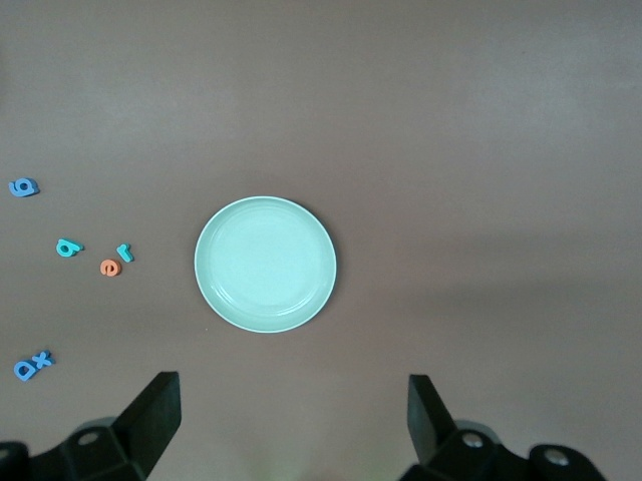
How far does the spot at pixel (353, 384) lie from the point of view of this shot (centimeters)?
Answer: Somewhere near 60.5cm.
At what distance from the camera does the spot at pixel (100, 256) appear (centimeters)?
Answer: 57.0cm, roughly.
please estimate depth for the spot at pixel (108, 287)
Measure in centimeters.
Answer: Its depth is about 58.0cm.
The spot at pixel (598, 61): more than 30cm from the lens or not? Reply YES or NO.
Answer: YES
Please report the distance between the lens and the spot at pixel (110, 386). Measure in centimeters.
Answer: That's 61.6cm.
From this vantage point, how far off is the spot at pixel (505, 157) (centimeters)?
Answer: It's about 52.9cm away.
